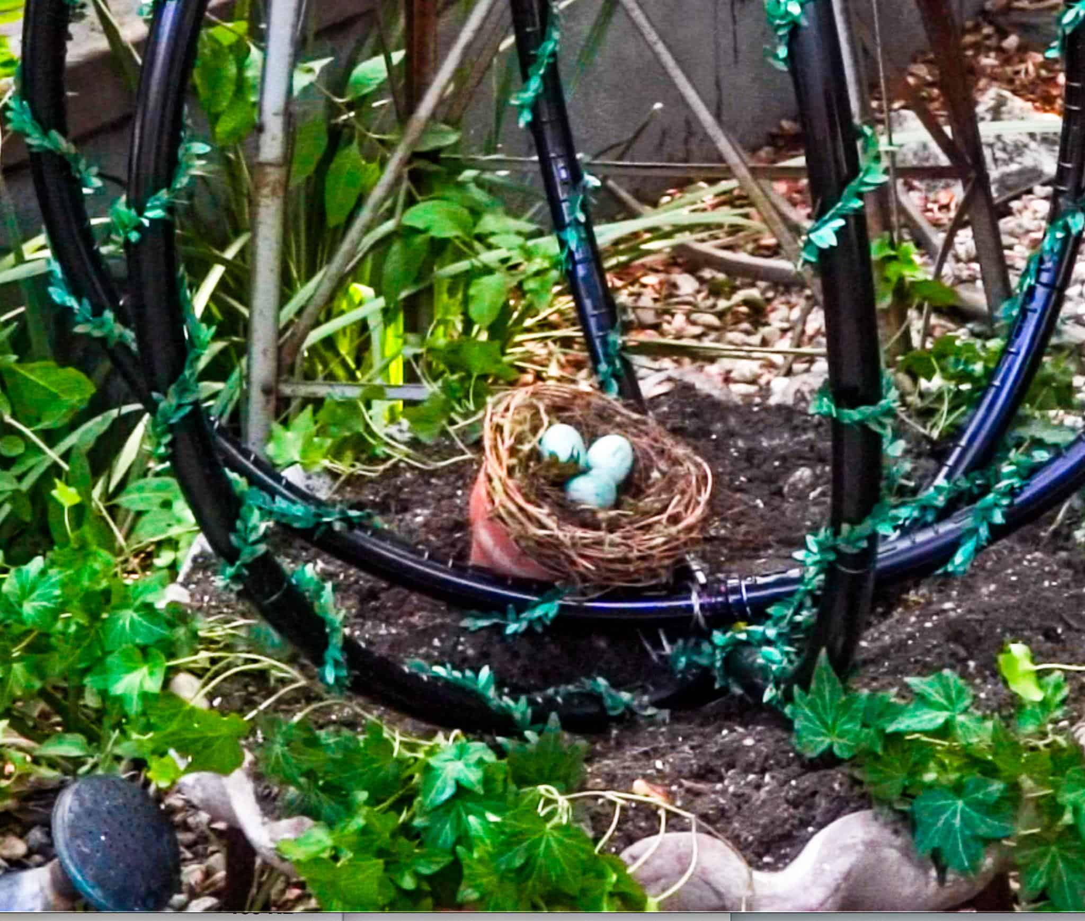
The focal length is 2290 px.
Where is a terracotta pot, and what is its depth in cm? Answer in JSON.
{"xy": [498, 541], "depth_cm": 134.2}
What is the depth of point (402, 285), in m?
1.698
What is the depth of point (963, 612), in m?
1.382
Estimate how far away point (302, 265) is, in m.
1.769
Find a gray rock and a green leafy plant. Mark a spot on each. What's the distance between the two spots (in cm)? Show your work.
Gray rock: at (999, 150), depth ~ 234.2 cm
Green leafy plant: at (442, 822), depth ~ 115.1 cm
Offset in the image plane ~ 72.1 cm
Depth offset = 234.2 - 115.1 = 119.1 cm
Total distance = sqrt(offset in the image plane**2 + depth offset**2) = sqrt(72.1**2 + 119.1**2) = 139.2 cm
